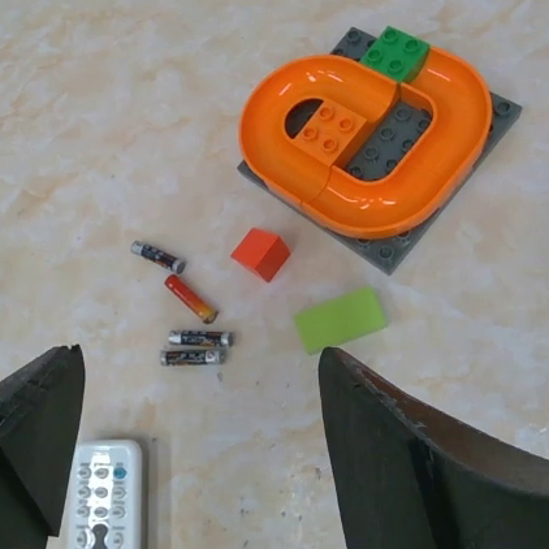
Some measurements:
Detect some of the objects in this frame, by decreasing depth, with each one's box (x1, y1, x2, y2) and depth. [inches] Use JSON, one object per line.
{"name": "black battery", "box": [130, 241, 186, 274], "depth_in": 15.6}
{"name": "black battery", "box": [168, 330, 233, 347], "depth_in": 14.7}
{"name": "red battery", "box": [164, 274, 219, 324], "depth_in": 14.6}
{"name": "black battery", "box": [160, 349, 225, 367], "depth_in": 14.4}
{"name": "gray building block baseplate", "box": [238, 27, 522, 274], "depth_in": 14.0}
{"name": "orange toy track", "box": [239, 47, 492, 239], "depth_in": 13.9}
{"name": "orange toy brick", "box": [291, 100, 372, 167], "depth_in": 13.8}
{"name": "green block", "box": [360, 26, 429, 82], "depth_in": 13.8}
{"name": "orange toy brick", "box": [232, 228, 290, 282], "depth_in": 13.5}
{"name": "green block", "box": [294, 286, 386, 354], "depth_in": 13.1}

